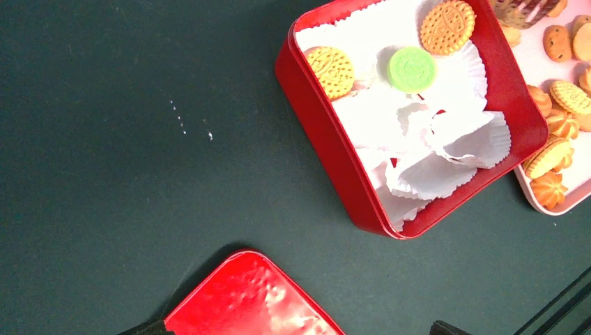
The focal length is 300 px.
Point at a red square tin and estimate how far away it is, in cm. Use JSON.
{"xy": [509, 99], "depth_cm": 27.8}
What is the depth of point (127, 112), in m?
0.233
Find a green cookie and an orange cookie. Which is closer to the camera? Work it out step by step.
Green cookie: pixel (411, 64), depth ≈ 26.9 cm
Orange cookie: pixel (548, 188), depth ≈ 31.8 cm
Compare the depths: 26.9 < 31.8
Closer to the camera: green cookie
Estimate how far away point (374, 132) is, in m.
0.267
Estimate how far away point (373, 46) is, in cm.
27.8
